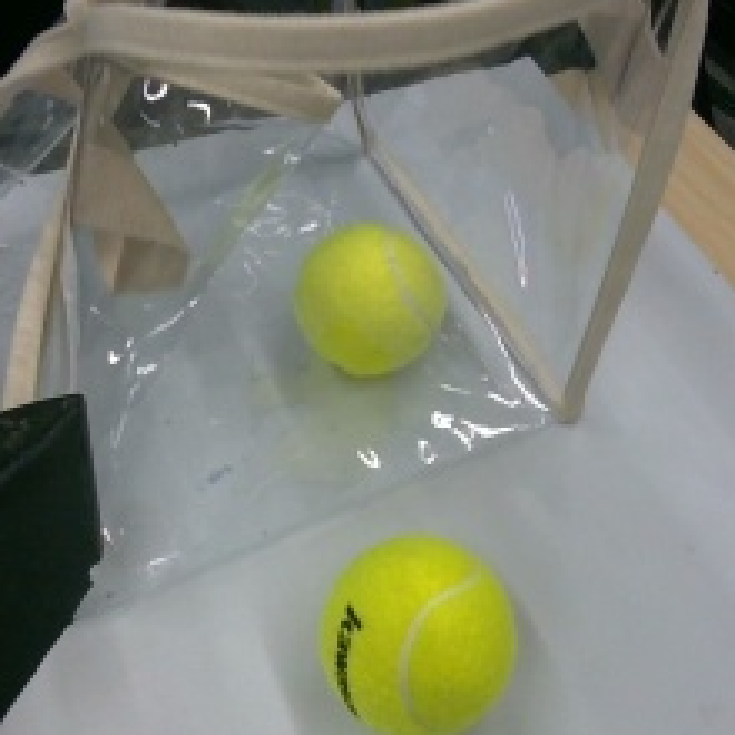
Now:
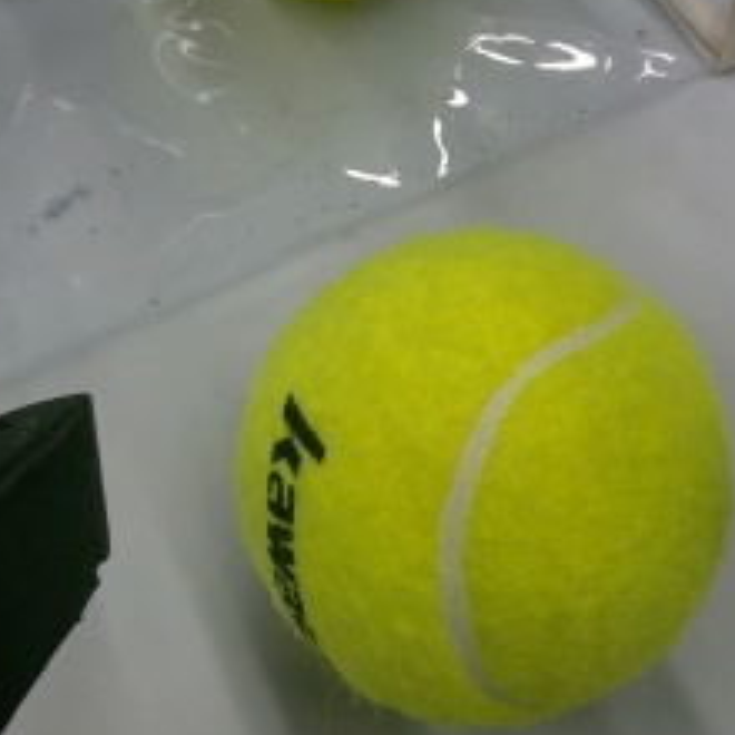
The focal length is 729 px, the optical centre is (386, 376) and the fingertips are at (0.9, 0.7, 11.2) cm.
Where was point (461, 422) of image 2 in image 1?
[409, 620]
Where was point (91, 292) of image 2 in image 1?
[232, 525]
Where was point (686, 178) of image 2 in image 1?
[539, 482]
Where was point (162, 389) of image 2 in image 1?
[267, 581]
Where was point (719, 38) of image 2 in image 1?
[561, 404]
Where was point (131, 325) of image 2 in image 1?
[253, 547]
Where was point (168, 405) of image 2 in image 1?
[270, 590]
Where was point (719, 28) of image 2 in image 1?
[561, 398]
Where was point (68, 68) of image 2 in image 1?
[219, 398]
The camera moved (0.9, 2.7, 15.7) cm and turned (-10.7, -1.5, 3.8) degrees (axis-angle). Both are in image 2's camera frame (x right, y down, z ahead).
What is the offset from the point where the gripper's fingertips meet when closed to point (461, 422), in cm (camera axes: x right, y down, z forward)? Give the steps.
Match in image 1: (409, 620)
Lens distortion: too large to triangulate
Depth ≈ 7.4 cm
Right of the camera = (x - centre x) * depth / focal length = (461 - 386) * 7.4 / 729 = 0.8 cm
Down from the camera = (y - centre y) * depth / focal length = (422 - 376) * 7.4 / 729 = 0.5 cm
From the fingertips = (right, down, depth) - fingertips = (0.8, 0.5, 7.4) - (0.9, 0.7, 11.2) = (-0.1, -0.2, -3.8) cm
Between the fingers? maybe
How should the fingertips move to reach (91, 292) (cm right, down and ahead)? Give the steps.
Match in image 1: (232, 525)
Lens distortion: small
Without the rotation = (232, 525) rotated by (10.7, 1.5, -3.8) degrees = (260, 395)
Parallax in x = 260 - 91 = 169 px
Pixels from centre = 260 - 386 = -126 px
Depth = (focal length * move right - pixels from centre * move ahead) / parallax = (729 * 0.9 - (-126) * 15.7) / 169 = (656.1 - (-1978.2)) / 169 = 2634.3 / 169 = 15.6 cm
Right of the camera = (x - centre x) * depth / focal length = (91 - 386) * 15.6 / 729 = -6.3 cm
Down from the camera = (y - centre y) * depth / focal length = (292 - 376) * 15.6 / 729 = -1.8 cm
From the fingertips = (right, down, depth) - fingertips = (-6.3, -1.8, 15.6) - (0.9, 0.7, 11.2) = (-7.2, -2.5, 4.4) cm
Between the fingers? no
